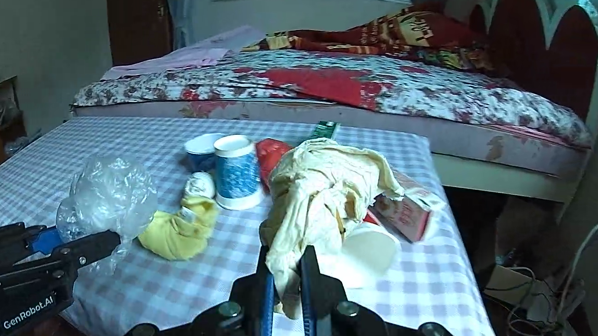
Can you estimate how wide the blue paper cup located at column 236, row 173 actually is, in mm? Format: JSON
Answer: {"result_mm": 59}
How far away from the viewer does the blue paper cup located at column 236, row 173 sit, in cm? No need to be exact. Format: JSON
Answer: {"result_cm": 35}
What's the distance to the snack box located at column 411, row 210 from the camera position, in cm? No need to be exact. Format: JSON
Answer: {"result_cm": 30}
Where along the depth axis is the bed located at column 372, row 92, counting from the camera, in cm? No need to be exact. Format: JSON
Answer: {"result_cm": 65}
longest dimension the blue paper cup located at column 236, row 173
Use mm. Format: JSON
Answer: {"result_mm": 103}
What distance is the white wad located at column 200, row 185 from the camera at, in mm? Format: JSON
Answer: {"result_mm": 353}
